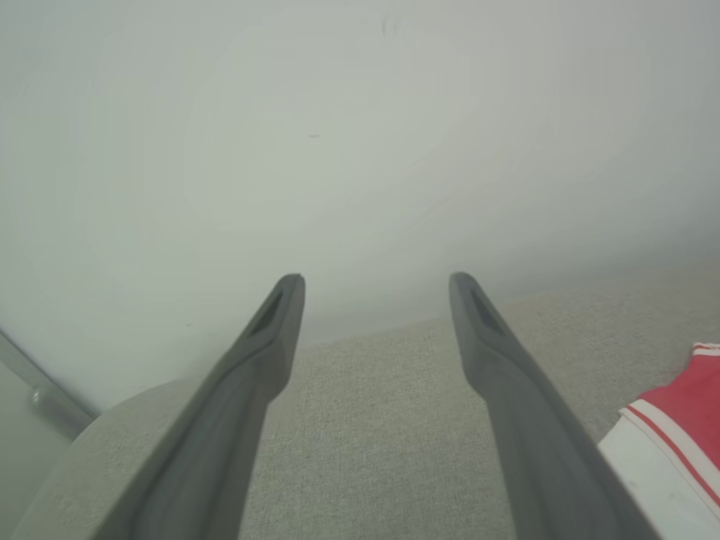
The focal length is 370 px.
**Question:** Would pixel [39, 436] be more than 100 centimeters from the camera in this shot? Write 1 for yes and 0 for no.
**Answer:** 0

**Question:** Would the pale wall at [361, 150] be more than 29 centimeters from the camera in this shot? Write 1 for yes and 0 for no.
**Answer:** 1

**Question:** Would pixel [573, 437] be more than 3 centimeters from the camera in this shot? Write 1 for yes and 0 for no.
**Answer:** 1

